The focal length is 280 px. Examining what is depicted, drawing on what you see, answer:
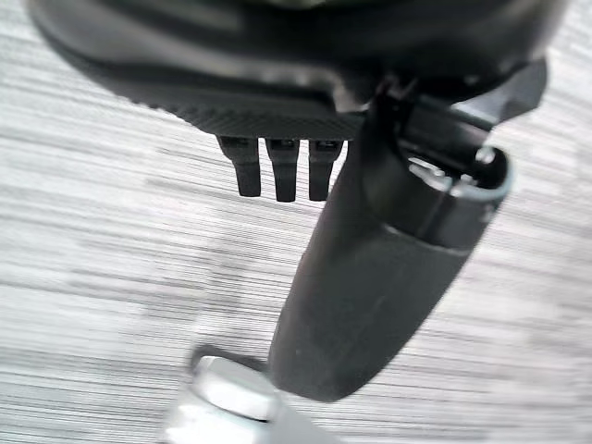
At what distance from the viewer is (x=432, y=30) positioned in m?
0.042

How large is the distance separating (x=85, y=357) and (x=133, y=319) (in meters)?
0.094

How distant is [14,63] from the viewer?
0.505 metres

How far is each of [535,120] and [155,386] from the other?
42.82 inches

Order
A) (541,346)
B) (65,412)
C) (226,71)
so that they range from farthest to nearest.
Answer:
(541,346) → (65,412) → (226,71)

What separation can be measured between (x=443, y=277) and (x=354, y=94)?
0.139ft

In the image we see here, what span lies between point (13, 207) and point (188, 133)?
322mm

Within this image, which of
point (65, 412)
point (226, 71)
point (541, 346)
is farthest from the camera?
point (541, 346)

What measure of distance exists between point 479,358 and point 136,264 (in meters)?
0.765

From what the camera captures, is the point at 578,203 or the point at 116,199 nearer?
the point at 116,199

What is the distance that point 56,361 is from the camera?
1.542 feet

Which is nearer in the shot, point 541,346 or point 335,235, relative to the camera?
point 335,235

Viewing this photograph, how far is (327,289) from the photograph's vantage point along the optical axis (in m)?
0.073

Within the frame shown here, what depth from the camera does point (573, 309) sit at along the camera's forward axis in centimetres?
72.7

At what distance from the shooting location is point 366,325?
0.071 meters

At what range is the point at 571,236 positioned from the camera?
746 millimetres

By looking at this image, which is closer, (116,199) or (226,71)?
(226,71)

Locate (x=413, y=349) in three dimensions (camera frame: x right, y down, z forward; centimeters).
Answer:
(22.9, 26.0, 62.1)

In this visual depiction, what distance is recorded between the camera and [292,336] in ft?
0.298

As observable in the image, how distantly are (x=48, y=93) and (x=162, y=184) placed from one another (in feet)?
0.851

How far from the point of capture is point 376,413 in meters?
0.578

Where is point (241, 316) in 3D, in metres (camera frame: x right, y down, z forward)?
(-0.130, 0.164, 0.540)

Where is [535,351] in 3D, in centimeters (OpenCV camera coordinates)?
(55.7, 29.7, 69.0)
